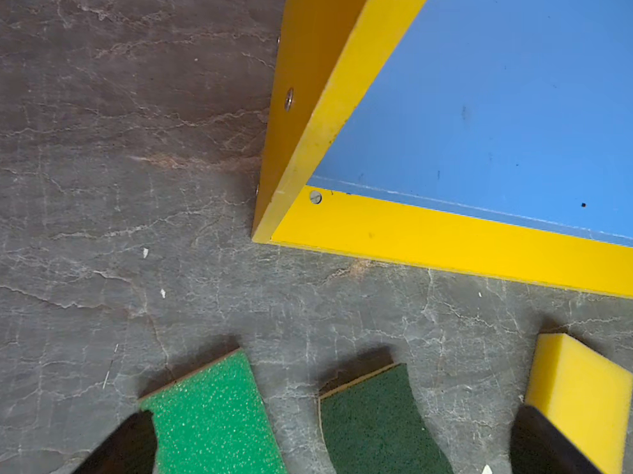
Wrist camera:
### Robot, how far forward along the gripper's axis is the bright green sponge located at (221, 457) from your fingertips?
approximately 100mm

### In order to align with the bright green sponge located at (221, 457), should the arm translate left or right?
left

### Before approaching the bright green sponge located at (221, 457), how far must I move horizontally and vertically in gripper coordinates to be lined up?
66mm left, 164mm down

